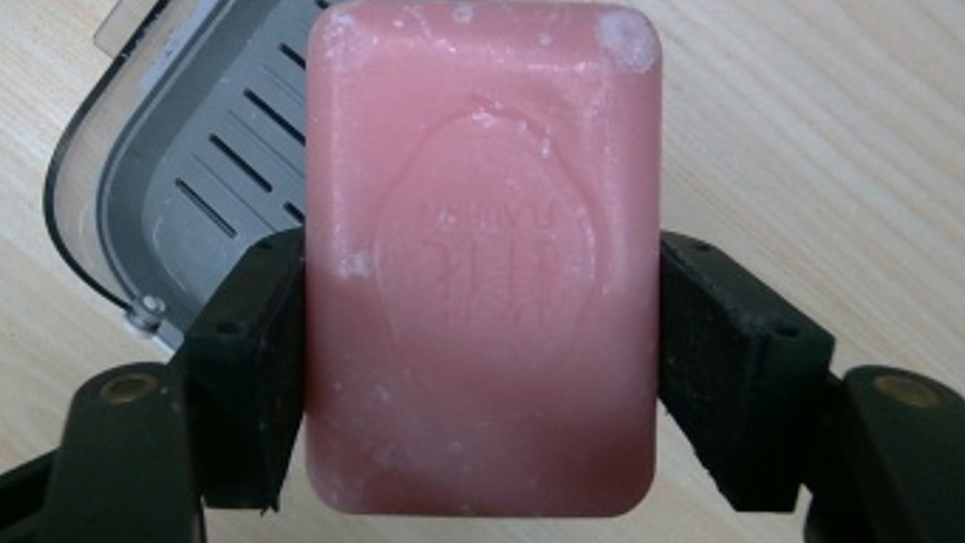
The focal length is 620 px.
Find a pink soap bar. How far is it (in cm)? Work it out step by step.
Position in the image: (485, 100)
Edges: (482, 1), (482, 513)
Size in the image = 513 - 1 = 512 px
Actual size ≈ 7.0 cm
Depth = focal length × actual size / size in the image = 620 × 7.0 / 512 = 8.5 cm
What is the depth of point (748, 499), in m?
0.074
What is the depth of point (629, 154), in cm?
8.1
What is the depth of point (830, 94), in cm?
19.9
